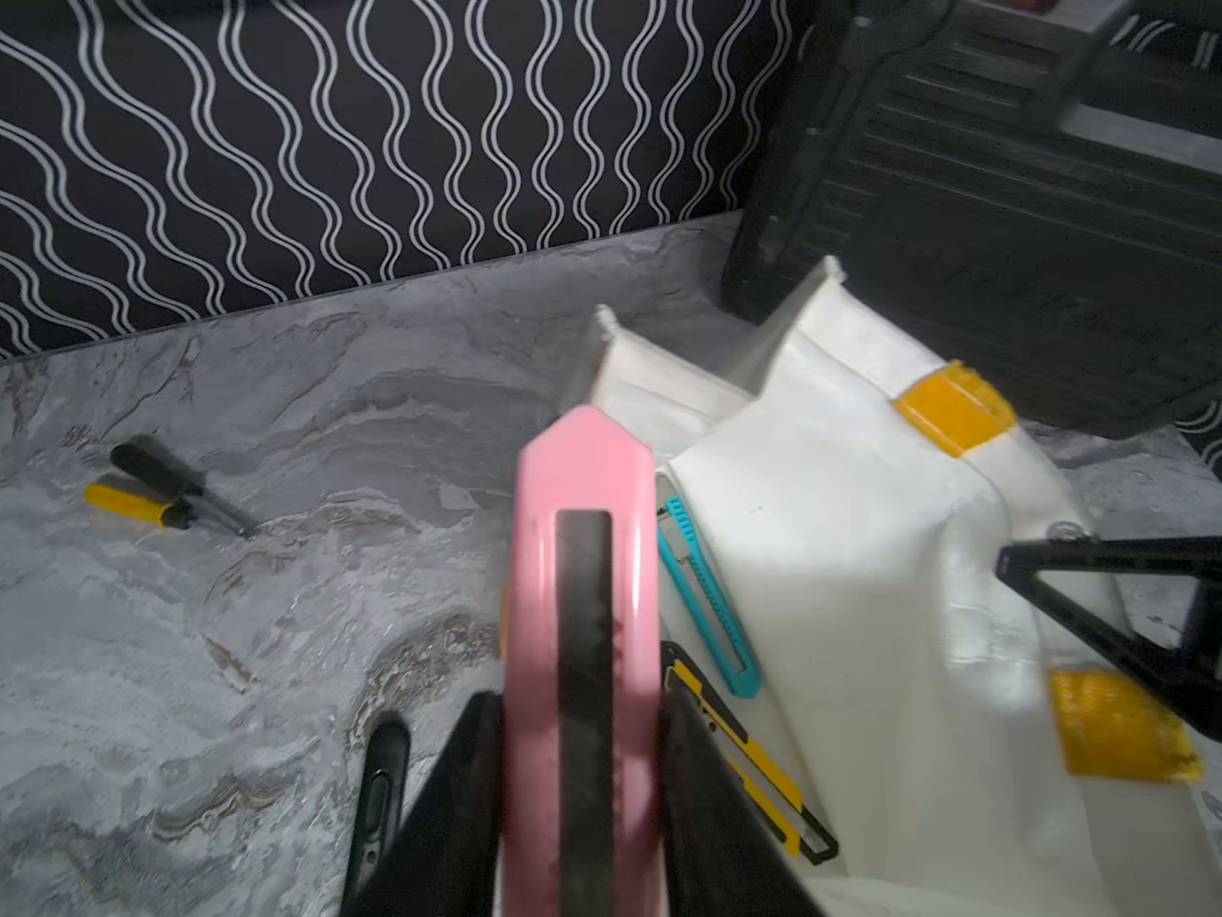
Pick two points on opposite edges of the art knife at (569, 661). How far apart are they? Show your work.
Real size ≈ 2.6 cm
Edges: (504, 661), (659, 661)
Size in the image = 659 − 504 = 155 px
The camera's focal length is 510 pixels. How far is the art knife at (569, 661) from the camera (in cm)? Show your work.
Depth = focal length × real size ÷ size in the image = 510 × 2.6 ÷ 155 = 8.6 cm
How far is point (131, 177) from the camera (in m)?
0.387
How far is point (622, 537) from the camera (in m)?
0.089
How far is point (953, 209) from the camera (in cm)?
32.4
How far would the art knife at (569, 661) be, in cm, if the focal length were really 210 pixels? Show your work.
Depth = focal length × real size ÷ size in the image = 210 × 2.6 ÷ 155 = 3.5 cm
